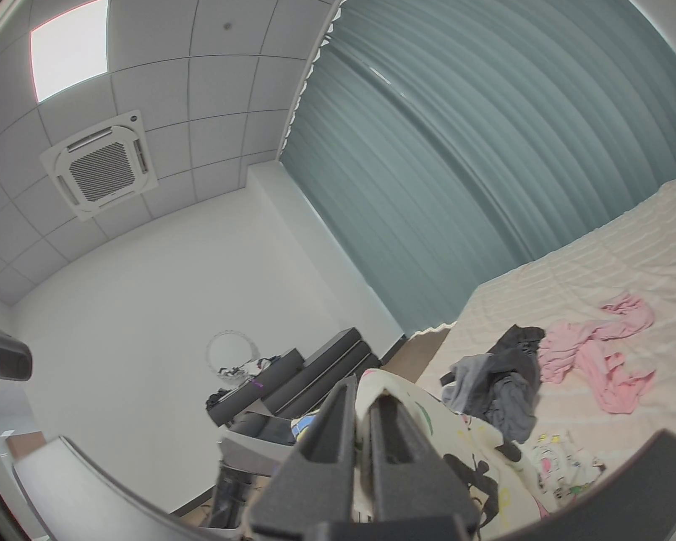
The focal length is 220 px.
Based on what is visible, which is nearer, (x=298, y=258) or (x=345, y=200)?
(x=345, y=200)

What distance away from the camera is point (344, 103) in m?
1.65

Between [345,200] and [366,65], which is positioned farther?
[345,200]

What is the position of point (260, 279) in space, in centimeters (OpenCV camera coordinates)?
(-90.2, 10.8, 246.5)

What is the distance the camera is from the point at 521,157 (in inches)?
36.30

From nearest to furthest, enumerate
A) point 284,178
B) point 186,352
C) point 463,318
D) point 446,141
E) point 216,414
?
point 463,318
point 446,141
point 216,414
point 186,352
point 284,178

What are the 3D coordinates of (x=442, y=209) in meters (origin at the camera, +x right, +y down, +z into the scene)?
(0.776, -0.457, 1.483)

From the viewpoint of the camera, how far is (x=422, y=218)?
164.4 cm

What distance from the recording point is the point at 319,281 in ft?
8.00

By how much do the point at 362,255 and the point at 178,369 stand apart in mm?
2277

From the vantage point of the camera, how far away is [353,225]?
2303mm

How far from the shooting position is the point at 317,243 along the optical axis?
2.53 m

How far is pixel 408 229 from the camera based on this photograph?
180.1 cm

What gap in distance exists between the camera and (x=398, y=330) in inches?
98.01

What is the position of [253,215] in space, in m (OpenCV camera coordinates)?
(-1.124, -0.710, 2.737)

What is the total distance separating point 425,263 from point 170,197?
2867mm

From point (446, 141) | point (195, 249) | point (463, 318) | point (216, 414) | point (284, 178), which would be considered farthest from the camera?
point (284, 178)

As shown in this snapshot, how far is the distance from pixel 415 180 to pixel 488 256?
31.39 inches

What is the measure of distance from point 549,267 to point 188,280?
2.97m

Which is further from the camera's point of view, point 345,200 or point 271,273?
point 271,273

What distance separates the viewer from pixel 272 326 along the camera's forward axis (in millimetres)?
2312

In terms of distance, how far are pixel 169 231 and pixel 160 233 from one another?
10.7 cm

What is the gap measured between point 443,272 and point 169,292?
107.54 inches
